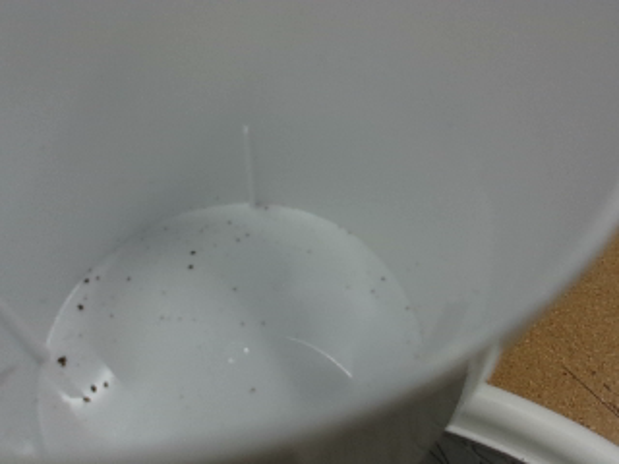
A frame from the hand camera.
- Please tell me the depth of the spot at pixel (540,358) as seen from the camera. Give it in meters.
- 0.394 meters.
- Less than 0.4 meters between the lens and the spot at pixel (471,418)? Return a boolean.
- True
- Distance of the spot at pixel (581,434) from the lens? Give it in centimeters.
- Roughly 18.1 centimeters from the viewpoint.
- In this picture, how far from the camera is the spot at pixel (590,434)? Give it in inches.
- I'd estimate 7.2 inches.
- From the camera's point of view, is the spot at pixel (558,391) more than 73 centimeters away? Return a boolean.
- False
